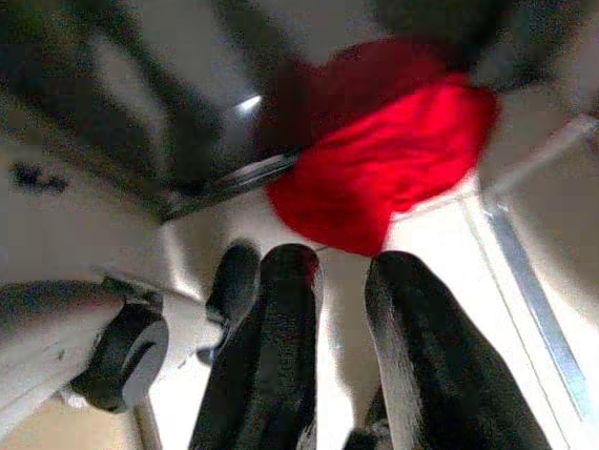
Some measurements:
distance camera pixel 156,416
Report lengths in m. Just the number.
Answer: 0.651
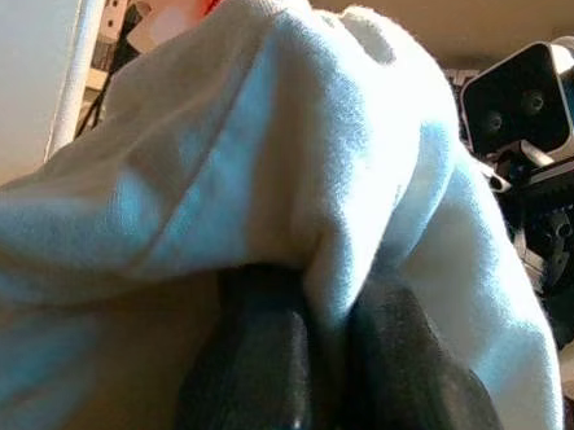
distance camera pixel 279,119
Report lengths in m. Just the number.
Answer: 0.078
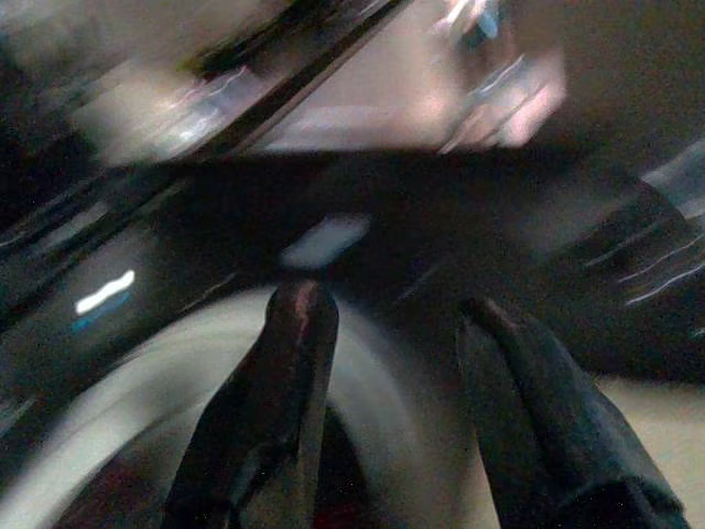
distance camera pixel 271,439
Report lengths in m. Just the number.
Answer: 0.061
